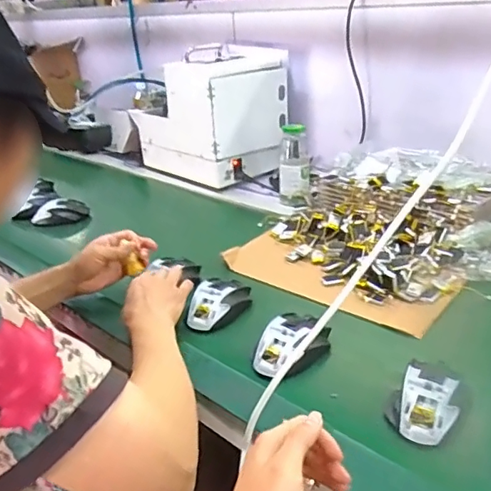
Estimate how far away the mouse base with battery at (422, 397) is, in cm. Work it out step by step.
Edge pixels: (441, 370), (407, 440)
Physical span ≈ 8.3 cm
Span in the image = √((441 - 407)² + (440 - 370)²) = 78 px
Focal length ≈ 510 px
Depth = focal length · physical span / span in the image = 510 · 8.3 / 78 = 54.3 cm
